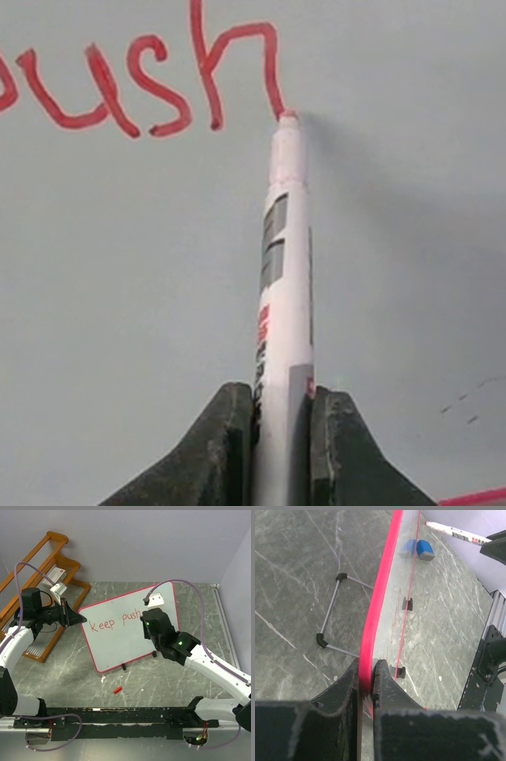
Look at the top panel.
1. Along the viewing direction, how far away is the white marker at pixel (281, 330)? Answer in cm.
Approximately 15.1cm.
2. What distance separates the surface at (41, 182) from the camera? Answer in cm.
The camera is 22.0cm from the surface at (41, 182).
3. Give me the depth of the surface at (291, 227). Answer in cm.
The depth is 17.2cm.
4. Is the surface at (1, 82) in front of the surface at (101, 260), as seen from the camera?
yes
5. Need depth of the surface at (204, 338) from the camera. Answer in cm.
26.0cm, roughly.
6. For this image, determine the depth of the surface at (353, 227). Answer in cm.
It's 24.1cm away.
